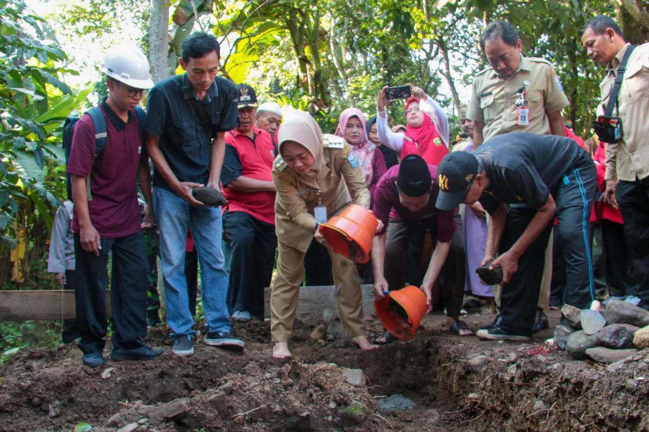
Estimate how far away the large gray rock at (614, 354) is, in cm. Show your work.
Edges: (585, 350), (634, 353)
True span ≈ 26.6 cm
Apparent span = sqrt((634 - 585)^2 + (353 - 350)^2) = 49 px
Focal length ≈ 560 px
Depth = focal length * true span / apparent span = 560 * 26.6 / 49 = 304.0 cm
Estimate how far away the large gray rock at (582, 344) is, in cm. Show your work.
Edges: (571, 356), (595, 334)
True span ≈ 18.6 cm
Apparent span = sqrt((595 - 571)^2 + (356 - 334)^2) = 33 px
Depth = focal length * true span / apparent span = 560 * 18.6 / 33 = 315.6 cm
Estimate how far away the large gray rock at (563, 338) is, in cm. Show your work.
Edges: (569, 325), (557, 347)
True span ≈ 15.2 cm
Apparent span = sqrt((569 - 557)^2 + (347 - 325)^2) = 25 px
Depth = focal length * true span / apparent span = 560 * 15.2 / 25 = 340.5 cm
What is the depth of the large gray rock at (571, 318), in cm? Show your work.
Edges: (563, 305), (580, 328)
True span ≈ 17.8 cm
Apparent span = sqrt((580 - 563)^2 + (328 - 305)^2) = 29 px
Depth = focal length * true span / apparent span = 560 * 17.8 / 29 = 343.7 cm
